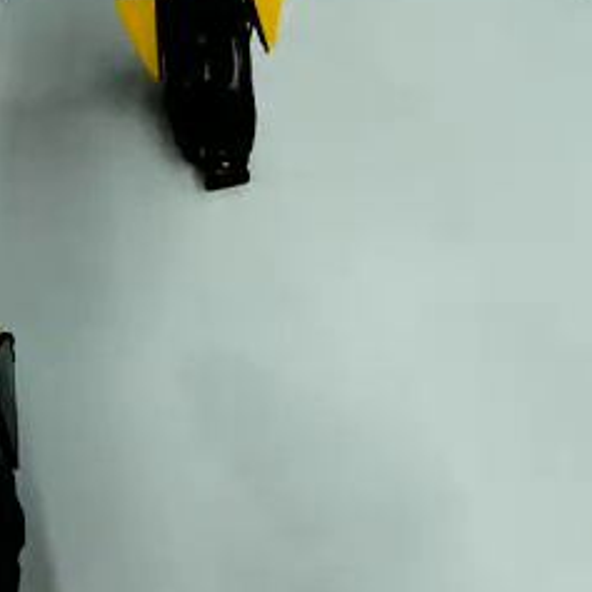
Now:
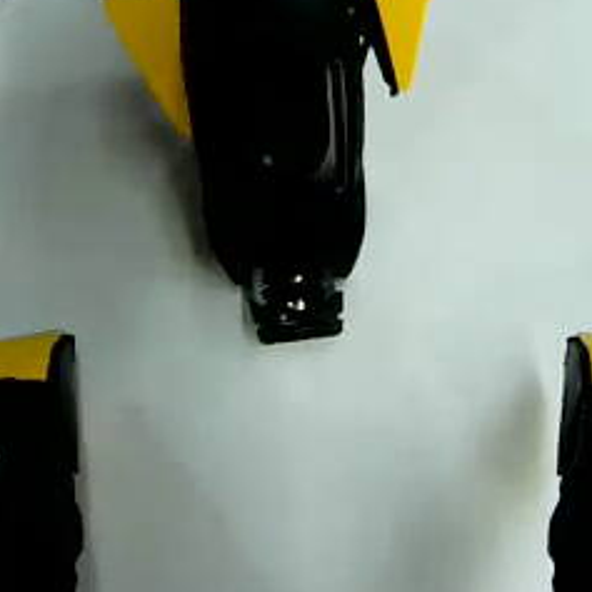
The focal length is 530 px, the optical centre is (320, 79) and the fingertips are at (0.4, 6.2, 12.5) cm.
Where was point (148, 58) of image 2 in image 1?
[138, 35]
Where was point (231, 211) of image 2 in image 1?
[184, 109]
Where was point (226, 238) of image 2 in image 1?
[181, 129]
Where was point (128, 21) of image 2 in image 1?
[128, 15]
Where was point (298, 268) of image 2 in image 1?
[223, 147]
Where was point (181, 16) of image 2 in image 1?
[155, 12]
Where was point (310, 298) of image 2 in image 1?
[231, 162]
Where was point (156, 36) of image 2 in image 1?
[142, 23]
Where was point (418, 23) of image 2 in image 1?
[277, 14]
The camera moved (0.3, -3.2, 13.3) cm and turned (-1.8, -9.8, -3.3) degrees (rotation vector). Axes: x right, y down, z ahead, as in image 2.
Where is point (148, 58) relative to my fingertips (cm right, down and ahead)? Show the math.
Same point in image 1: (138, 35)
Lens distortion: small
Without the rotation = (138, 35) rotated by (1.8, 9.8, 3.3) degrees = (237, 13)
Disparity in x = 237 - 148 = 89 px
Pixels from centre = 237 - 320 = -83 px
Depth = (focal length * move right - pixels from centre * move ahead) / disparity = (530 * 0.3 - (-83) * 13.3) / 89 = (159 - (-1103.9)) / 89 = 1262.9 / 89 = 14.2 cm
Right of the camera ≈ -4.8 cm
Down from the camera ≈ -0.6 cm
From the fingertips = (right, down, depth) - fingertips = (-4.8, -0.6, 14.2) - (0.4, 6.2, 12.5) = (-5.2, -6.8, 1.7) cm
Between the fingers? no
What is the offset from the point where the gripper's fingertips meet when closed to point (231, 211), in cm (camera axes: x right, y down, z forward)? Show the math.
Same point in image 1: (184, 109)
Lens distortion: small
Without the rotation = (184, 109) rotated by (1.8, 9.8, 3.3) degrees = (277, 87)
Disparity in y = 87 - 211 = -124 px
Pixels from centre = 87 - 79 = 8 px
Depth = (focal length * move down - pixels from centre * move ahead) / disparity = (530 * (-3.2) - 8 * 13.3) / (-124) = (-1696 - 106.4) / (-124) = -1802.4 / (-124) = 14.5 cm
Right of the camera = (x - centre x) * depth / focal length = (231 - 320) * 14.5 / 530 = -2.4 cm
Down from the camera = (y - centre y) * depth / focal length = (211 - 79) * 14.5 / 530 = 3.6 cm
From the fingertips = (right, down, depth) - fingertips = (-2.4, 3.6, 14.5) - (0.4, 6.2, 12.5) = (-2.8, -2.6, 2.0) cm
Between the fingers? no
